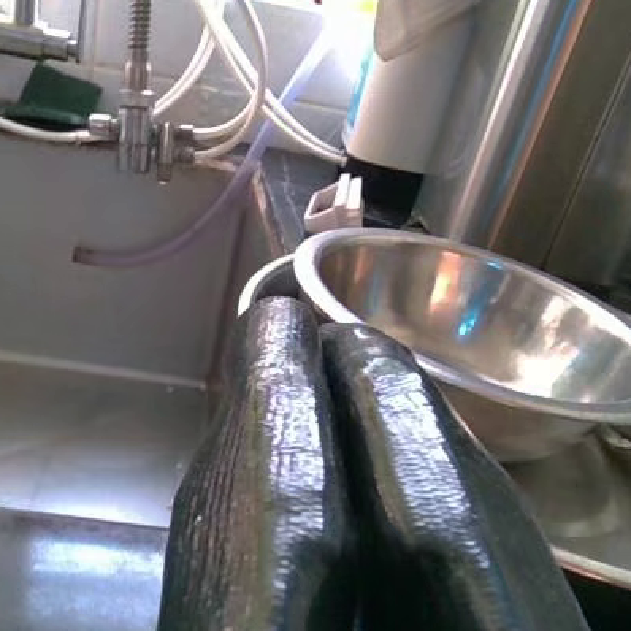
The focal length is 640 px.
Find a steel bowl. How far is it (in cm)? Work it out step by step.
Location: (531, 360)
Edges: (339, 230), (611, 424)
Apparent span = √((611 − 339)² + (424 − 230)²) = 334 px
Physical span ≈ 10.9 cm
Depth = focal length × physical span ÷ apparent span = 640 × 10.9 ÷ 334 = 20.9 cm
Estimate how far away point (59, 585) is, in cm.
13.2
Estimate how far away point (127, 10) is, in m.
0.54
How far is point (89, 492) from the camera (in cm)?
49.6
